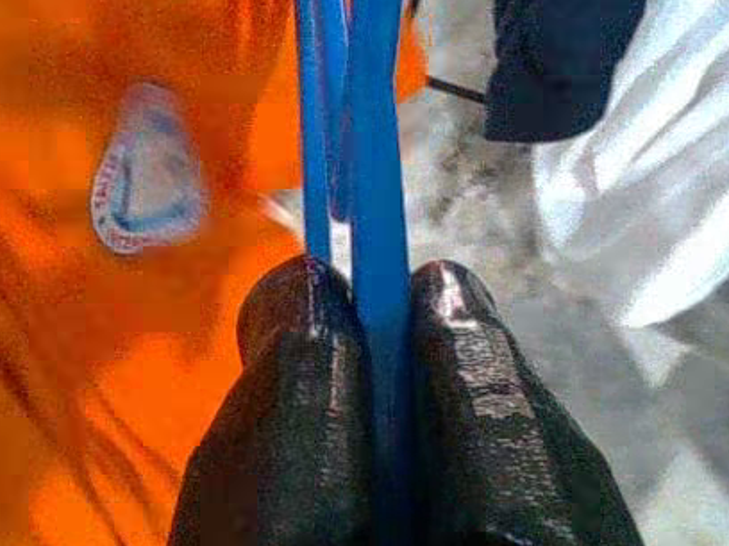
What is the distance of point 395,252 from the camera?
0.09 meters

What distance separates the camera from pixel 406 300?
0.08 m

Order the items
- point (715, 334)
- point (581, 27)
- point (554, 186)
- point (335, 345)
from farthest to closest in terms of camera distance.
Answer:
point (715, 334) > point (554, 186) > point (581, 27) > point (335, 345)

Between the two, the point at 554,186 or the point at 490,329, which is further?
the point at 554,186

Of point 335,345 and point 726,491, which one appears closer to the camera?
point 335,345

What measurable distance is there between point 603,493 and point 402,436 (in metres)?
0.02

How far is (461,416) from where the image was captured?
0.07 m

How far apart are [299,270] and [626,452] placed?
920 mm

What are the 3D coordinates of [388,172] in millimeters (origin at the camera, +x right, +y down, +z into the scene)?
(3, -12, 88)

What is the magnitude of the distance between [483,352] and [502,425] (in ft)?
0.04

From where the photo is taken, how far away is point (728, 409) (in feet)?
3.18

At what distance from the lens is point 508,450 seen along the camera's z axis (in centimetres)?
6.4

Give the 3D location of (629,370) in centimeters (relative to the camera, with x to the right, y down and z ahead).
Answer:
(34.9, 12.9, 97.8)

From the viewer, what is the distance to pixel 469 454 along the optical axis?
0.06 metres

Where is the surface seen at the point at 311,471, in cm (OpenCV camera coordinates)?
(-0.4, 1.7, 6.0)

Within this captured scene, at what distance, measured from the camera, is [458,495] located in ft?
0.20

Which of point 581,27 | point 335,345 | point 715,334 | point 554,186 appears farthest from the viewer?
point 715,334

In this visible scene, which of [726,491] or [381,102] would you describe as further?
[726,491]

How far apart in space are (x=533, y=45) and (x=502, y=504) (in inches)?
23.16

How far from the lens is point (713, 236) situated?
71.9 cm

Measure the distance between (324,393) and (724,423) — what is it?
102.1cm

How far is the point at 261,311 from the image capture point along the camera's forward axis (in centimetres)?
8.1
